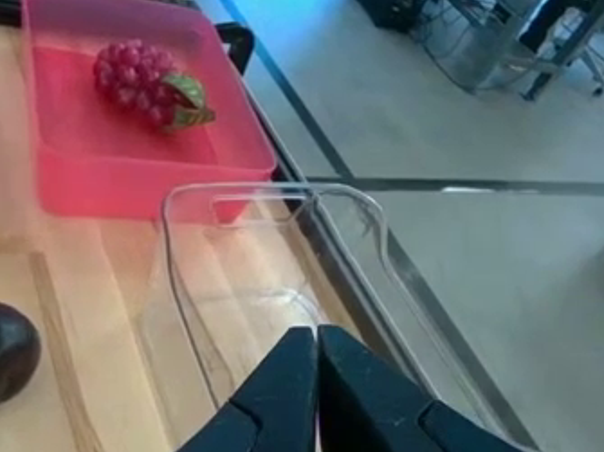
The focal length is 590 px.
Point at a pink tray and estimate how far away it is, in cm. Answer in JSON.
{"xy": [112, 164], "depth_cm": 41.6}
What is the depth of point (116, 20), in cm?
59.6
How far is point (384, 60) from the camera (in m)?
3.13
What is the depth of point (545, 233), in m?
2.50
